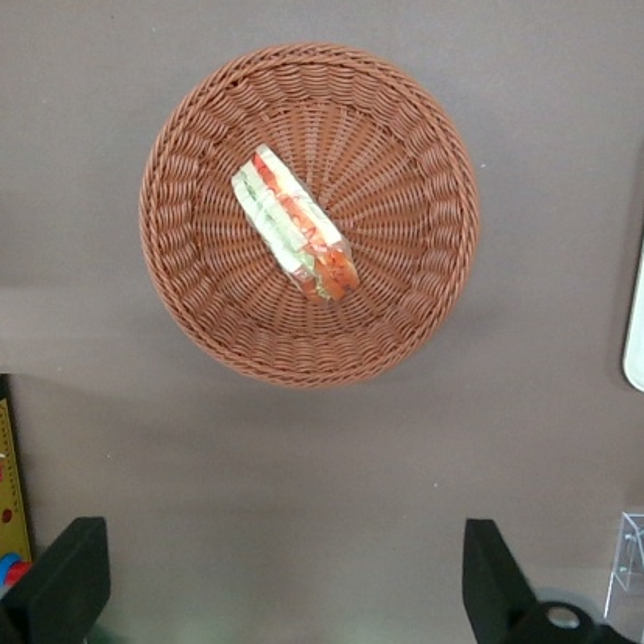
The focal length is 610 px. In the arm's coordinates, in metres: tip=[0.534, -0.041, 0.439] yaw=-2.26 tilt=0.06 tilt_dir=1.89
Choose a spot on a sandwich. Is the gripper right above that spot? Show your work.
Sandwich: pixel (291, 224)
Where the gripper would land: (335, 290)
Error right in the picture ≈ -0.030 m
Error up in the picture ≈ 0.068 m
Picture right, in the arm's axes = (cos(yaw), sin(yaw)) = (cos(-2.26), sin(-2.26)) = (-0.636, -0.772)
Picture up, in the arm's axes = (-sin(yaw), cos(yaw)) = (0.772, -0.636)
Move = error right × picture right + error up × picture up = -0.030 × (-0.636, -0.772) + 0.068 × (0.772, -0.636) = (0.072, -0.020) m
Target = tip + move = (0.534, -0.041) + (0.072, -0.020) = (0.606, -0.061) m
Distance to move = √(0.072² + (-0.020)²) = 0.075 m
Lined up (within 0.02 m)? 0.075 ≥ 0.02, so no
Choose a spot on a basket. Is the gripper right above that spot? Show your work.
Basket: pixel (199, 304)
Where the gripper would land: (335, 290)
Error right in the picture ≈ -0.124 m
Error up in the picture ≈ -0.006 m
Picture right, in the arm's axes = (cos(yaw), sin(yaw)) = (cos(-2.26), sin(-2.26)) = (-0.636, -0.772)
Picture up, in the arm's axes = (-sin(yaw), cos(yaw)) = (0.772, -0.636)
Move = error right × picture right + error up × picture up = -0.124 × (-0.636, -0.772) + (-0.006) × (0.772, -0.636) = (0.074, 0.100) m
Target = tip + move = (0.534, -0.041) + (0.074, 0.100) = (0.608, 0.059) m
Distance to move = √(0.074² + 0.100²) = 0.124 m
Lined up (within 0.02 m)? 0.124 ≥ 0.02, so no
